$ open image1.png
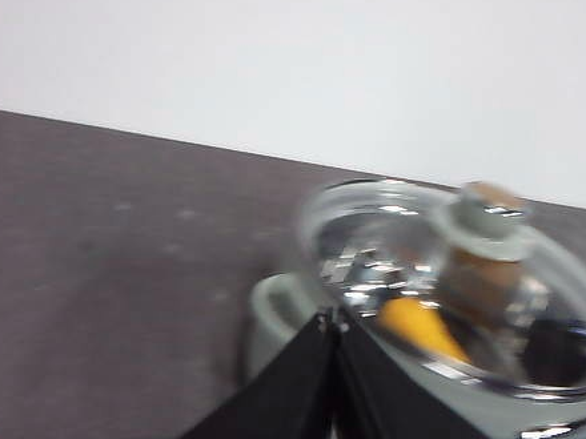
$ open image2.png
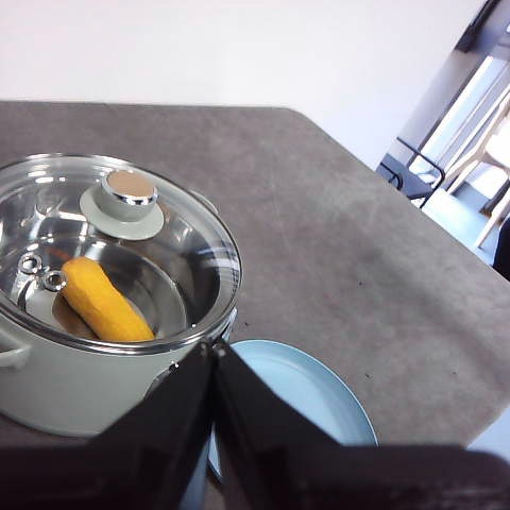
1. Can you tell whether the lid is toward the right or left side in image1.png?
Right
